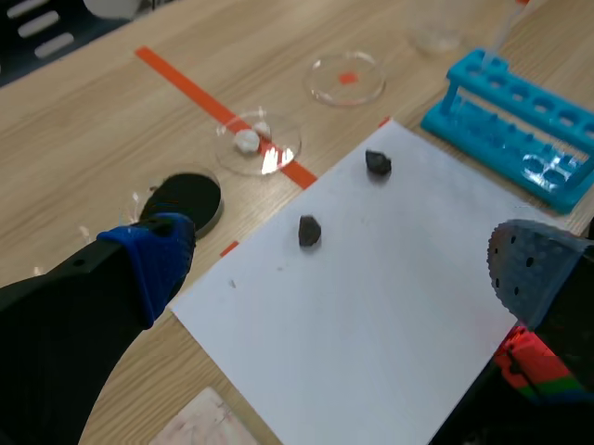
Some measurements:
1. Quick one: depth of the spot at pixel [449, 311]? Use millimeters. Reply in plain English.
Seen from the camera, the spot at pixel [449, 311] lies at a depth of 293 millimeters.
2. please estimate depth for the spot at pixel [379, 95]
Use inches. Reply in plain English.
From where the picture was taken, the spot at pixel [379, 95] is about 16.4 inches away.
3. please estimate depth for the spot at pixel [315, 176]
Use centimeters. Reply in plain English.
In camera coordinates, the spot at pixel [315, 176] has a depth of 36.2 centimeters.
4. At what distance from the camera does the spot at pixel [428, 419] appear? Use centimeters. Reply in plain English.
The spot at pixel [428, 419] appears at a camera distance of 25.6 centimeters.
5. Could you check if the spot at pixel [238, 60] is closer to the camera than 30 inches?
yes
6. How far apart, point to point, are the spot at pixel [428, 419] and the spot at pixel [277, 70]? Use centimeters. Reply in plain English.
Going straight from the spot at pixel [428, 419] to the spot at pixel [277, 70] covers 39.6 centimeters.
